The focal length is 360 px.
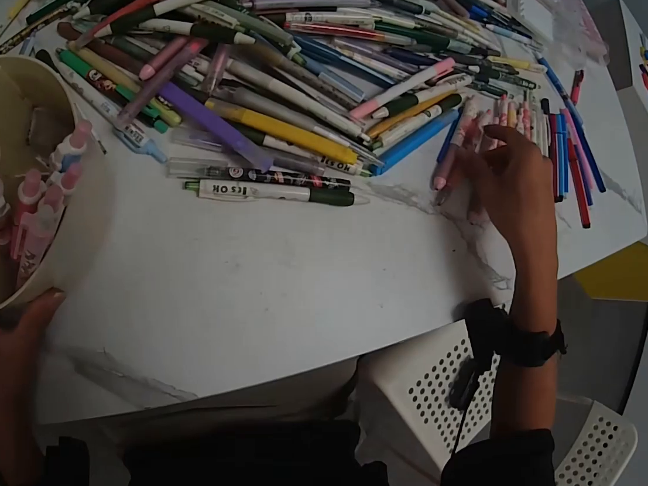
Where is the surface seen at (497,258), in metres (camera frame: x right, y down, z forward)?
(0.181, 0.014, 0.345)

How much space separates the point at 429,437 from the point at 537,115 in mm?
623

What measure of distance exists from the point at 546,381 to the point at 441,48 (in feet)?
1.145

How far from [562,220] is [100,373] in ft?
1.698

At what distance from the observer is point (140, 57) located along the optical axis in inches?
8.89

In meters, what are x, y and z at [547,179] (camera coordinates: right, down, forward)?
(0.188, -0.056, 0.258)

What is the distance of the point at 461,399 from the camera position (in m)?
0.656

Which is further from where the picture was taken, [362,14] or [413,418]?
[413,418]

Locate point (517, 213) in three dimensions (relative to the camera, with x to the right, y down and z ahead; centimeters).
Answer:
(15.2, -2.5, 25.4)

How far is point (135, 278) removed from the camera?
23.3 centimetres

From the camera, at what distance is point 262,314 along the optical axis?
0.867 feet

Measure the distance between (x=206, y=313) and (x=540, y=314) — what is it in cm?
26.8

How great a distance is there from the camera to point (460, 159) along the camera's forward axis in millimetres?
318

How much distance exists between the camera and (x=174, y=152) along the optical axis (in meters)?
0.248

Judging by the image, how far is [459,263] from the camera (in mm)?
327

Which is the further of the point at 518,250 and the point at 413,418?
the point at 413,418

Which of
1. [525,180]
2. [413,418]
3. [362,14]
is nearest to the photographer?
[525,180]

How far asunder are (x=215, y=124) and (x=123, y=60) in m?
0.105

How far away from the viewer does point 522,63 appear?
382 millimetres

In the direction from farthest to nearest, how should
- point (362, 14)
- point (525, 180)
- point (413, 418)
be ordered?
point (413, 418) → point (362, 14) → point (525, 180)

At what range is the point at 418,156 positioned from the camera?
320 millimetres

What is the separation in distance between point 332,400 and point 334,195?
0.269 metres
